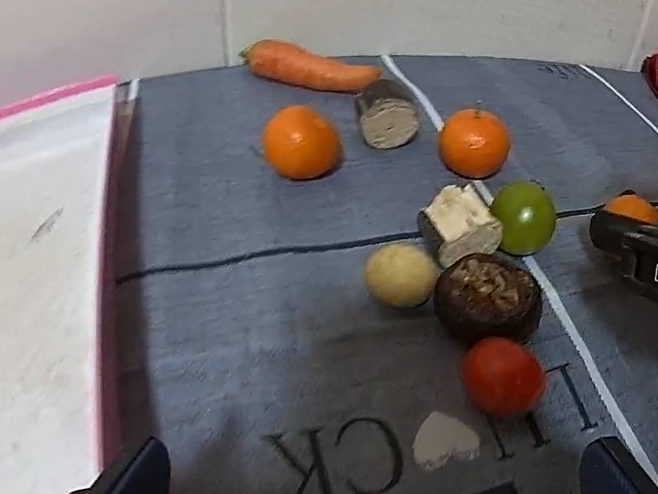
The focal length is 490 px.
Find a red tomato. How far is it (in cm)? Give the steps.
Location: (502, 376)
Edge pixels: (477, 343), (527, 414)
Size in the image = √((527 − 477)² + (414 − 343)²) = 87 px
Physical size ≈ 3.1 cm
Distance from the camera = focal length × physical size / size in the image = 490 × 3.1 / 87 = 17.5 cm
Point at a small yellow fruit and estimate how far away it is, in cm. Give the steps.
Location: (400, 276)
Edge pixels: (363, 275), (437, 275)
Size in the image = 437 − 363 = 74 px
Physical size ≈ 3.0 cm
Distance from the camera = focal length × physical size / size in the image = 490 × 3.0 / 74 = 19.9 cm
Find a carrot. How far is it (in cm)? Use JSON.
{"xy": [305, 67], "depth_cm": 31.1}
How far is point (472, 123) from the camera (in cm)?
24.8
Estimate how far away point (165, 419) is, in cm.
16.1
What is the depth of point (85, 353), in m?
0.17
